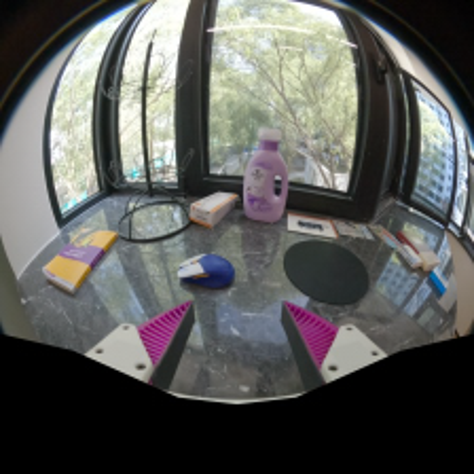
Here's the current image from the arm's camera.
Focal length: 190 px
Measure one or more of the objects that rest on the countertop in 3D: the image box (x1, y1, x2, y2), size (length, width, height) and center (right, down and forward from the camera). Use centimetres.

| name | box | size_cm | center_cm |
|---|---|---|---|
| blue computer mouse | [178, 254, 235, 288] | [10.3, 4.9, 4.1] | [-5.6, 6.4, 34.0] |

